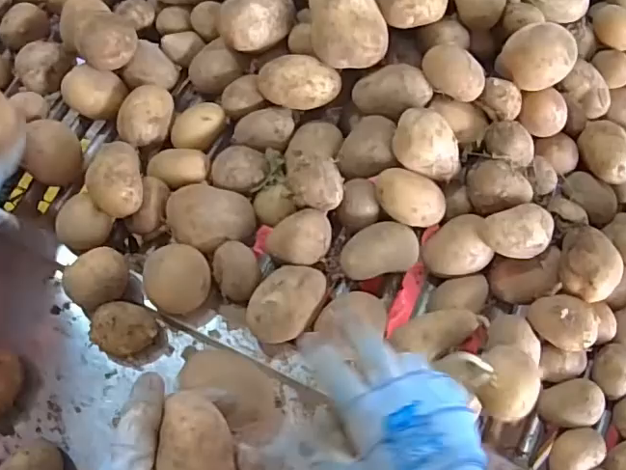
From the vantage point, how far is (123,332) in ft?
1.445

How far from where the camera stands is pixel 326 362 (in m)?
0.367

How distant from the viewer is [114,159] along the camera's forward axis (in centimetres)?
45.7

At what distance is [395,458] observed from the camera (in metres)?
0.326

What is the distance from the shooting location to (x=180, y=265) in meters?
0.453

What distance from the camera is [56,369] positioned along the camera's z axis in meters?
0.464

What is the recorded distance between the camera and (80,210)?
1.534ft
